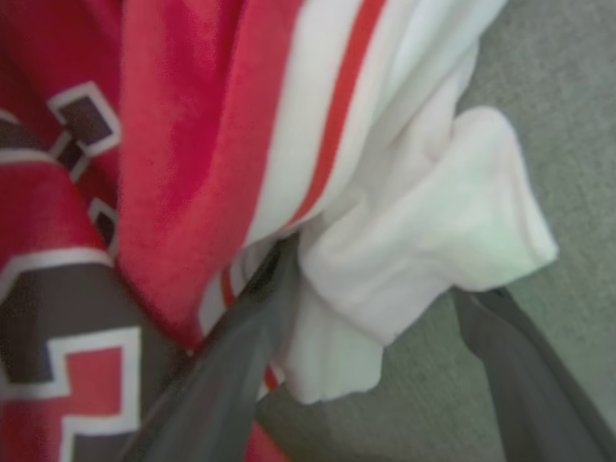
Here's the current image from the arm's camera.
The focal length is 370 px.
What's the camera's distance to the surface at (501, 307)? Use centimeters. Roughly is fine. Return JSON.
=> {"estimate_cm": 7}
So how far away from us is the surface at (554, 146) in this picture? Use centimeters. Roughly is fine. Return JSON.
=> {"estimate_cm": 8}
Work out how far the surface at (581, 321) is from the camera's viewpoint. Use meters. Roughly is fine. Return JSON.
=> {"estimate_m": 0.09}
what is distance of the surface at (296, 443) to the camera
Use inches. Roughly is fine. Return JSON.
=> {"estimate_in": 6}
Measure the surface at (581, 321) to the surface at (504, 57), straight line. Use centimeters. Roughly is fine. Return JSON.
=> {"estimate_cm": 8}
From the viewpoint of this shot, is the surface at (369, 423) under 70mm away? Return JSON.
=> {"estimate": false}
